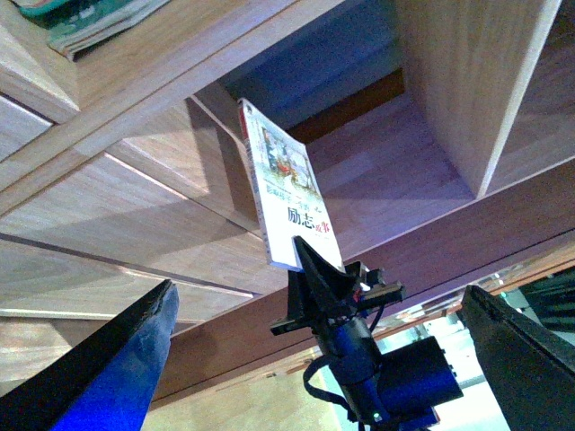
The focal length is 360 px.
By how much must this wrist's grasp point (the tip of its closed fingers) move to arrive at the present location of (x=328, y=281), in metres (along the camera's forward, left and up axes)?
(0.251, -0.032, -0.039)

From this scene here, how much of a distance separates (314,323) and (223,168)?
0.202 meters

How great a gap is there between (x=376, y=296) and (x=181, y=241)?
229 millimetres

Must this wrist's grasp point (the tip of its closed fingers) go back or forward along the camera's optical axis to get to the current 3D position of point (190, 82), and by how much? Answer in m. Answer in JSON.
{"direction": "forward", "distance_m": 0.126}

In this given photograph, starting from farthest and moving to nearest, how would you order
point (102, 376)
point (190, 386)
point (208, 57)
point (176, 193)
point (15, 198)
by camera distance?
point (190, 386), point (176, 193), point (15, 198), point (208, 57), point (102, 376)

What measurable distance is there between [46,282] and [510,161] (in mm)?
764

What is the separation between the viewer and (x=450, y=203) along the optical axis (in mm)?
693

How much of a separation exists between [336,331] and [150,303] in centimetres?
29.1

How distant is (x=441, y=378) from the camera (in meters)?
0.318

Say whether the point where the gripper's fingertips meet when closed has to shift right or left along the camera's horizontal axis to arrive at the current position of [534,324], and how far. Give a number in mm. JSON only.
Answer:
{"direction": "right", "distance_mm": 48}

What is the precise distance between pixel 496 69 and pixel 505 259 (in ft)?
1.617

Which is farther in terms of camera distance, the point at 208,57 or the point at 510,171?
the point at 510,171

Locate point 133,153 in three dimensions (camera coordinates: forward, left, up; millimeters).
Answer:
(267, 115, 50)

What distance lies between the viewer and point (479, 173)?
59.2 cm

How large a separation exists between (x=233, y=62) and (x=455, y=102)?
43.0cm

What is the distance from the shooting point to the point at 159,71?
21.4cm

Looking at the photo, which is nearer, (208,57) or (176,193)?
(208,57)

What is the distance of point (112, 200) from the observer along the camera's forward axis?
305 mm

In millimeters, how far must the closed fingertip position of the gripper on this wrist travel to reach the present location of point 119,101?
191

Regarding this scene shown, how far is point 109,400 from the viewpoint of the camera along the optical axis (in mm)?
70

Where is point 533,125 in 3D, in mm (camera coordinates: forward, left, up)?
(671, -466, 180)

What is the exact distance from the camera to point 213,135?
443mm

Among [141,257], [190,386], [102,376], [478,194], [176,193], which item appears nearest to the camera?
[102,376]

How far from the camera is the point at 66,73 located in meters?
0.223

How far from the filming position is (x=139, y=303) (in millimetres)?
87

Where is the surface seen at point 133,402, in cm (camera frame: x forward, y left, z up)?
(7.9, 3.4, -4.1)

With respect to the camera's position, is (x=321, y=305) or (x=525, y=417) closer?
(x=525, y=417)
